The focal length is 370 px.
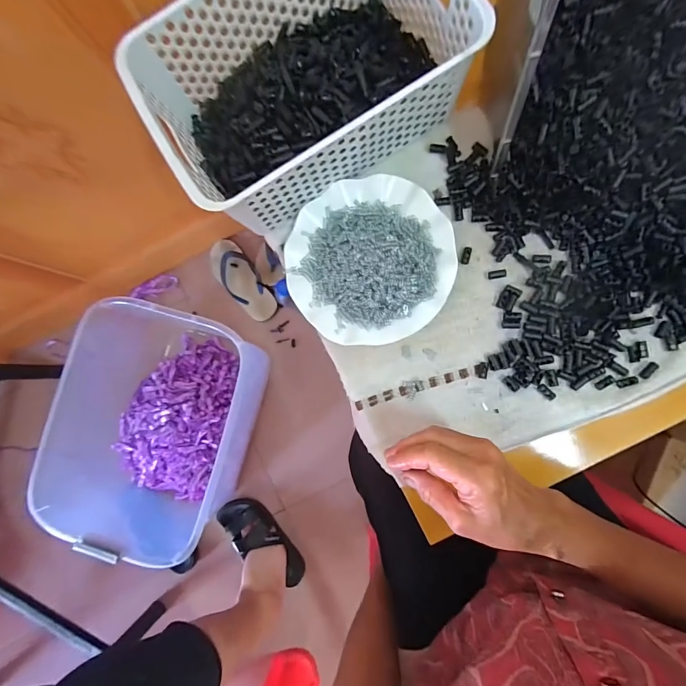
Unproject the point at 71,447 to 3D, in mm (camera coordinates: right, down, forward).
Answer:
(-554, 215, 765)

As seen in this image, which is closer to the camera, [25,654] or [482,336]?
[482,336]

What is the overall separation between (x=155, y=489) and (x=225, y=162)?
828mm

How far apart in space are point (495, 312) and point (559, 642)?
0.29 meters

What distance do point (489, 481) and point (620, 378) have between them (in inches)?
8.85

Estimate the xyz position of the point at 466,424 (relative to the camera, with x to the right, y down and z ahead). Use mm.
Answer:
(136, 90, 399)

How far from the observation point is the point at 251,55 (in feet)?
1.39

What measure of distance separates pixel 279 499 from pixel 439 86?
2.879 feet

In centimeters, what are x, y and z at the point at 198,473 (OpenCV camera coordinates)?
(-34.0, 30.9, 87.5)

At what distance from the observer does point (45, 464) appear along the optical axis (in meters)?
0.72

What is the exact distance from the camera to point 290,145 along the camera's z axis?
1.195ft

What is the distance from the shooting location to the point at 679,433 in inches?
27.25

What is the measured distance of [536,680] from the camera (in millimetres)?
239

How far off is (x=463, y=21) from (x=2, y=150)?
58.8 cm

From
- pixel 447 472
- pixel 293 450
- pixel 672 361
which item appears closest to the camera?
pixel 447 472

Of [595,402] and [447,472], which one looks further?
[595,402]

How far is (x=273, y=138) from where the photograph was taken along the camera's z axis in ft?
1.19

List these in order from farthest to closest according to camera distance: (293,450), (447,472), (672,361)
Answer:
(293,450), (672,361), (447,472)

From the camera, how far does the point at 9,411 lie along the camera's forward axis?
101.1cm

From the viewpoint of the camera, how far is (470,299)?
16.06 inches

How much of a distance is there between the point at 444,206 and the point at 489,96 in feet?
0.46

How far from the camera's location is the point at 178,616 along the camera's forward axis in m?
0.88

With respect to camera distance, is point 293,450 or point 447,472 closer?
point 447,472
